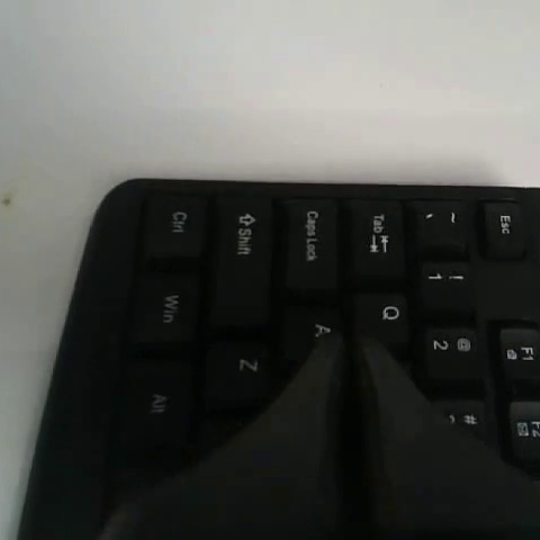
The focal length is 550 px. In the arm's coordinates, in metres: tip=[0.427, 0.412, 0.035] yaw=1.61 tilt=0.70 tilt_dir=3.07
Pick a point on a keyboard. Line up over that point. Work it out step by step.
Keyboard: at (212, 284)
Where the gripper would land: (330, 412)
Gap right in the picture ≈ -0.035 m
Gap up in the picture ≈ 0.032 m
Picture right, in the arm's axes = (cos(yaw), sin(yaw)) = (cos(1.61), sin(1.61)) = (-0.039, 0.999)
Picture up, in the arm's axes = (-sin(yaw), cos(yaw)) = (-0.999, -0.039)
Move = gap right × picture right + gap up × picture up = -0.035 × (-0.039, 0.999) + 0.032 × (-0.999, -0.039) = (-0.031, -0.036) m
Target = tip + move = (0.427, 0.412) + (-0.031, -0.036) = (0.396, 0.376) m
Distance to move = √((-0.031)² + (-0.036)²) = 0.048 m
Lined up before moving (within 0.02 m)? 0.048 ≥ 0.02, so no
